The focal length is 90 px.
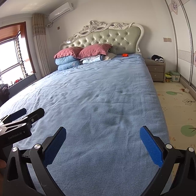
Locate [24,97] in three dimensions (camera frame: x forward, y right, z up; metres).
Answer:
(0.780, -0.807, 0.017)

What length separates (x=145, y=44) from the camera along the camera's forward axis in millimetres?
1531

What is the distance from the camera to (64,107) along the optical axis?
1.205 ft

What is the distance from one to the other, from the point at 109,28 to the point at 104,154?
2.145 metres

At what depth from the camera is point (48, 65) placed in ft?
7.180

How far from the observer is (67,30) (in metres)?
1.935

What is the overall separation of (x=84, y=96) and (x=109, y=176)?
1.117 feet

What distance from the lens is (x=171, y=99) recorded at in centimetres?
100.2

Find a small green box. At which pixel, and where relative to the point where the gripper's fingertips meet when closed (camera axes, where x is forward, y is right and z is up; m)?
[175,76], offset (1.233, 1.558, 0.505)

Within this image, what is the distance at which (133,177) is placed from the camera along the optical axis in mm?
103

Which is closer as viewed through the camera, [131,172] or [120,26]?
[131,172]

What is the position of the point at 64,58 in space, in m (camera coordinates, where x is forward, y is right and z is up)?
(1.750, -0.723, 0.844)

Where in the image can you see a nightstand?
(156, 69)

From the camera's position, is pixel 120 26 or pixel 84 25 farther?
pixel 84 25

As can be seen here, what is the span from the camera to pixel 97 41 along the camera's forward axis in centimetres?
179.3

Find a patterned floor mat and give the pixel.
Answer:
(184, 114)

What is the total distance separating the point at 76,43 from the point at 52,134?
2333mm

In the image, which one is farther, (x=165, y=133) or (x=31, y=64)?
(x=31, y=64)

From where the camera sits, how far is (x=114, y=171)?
0.124 m

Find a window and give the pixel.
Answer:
(1, 60)

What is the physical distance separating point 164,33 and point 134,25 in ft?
2.232
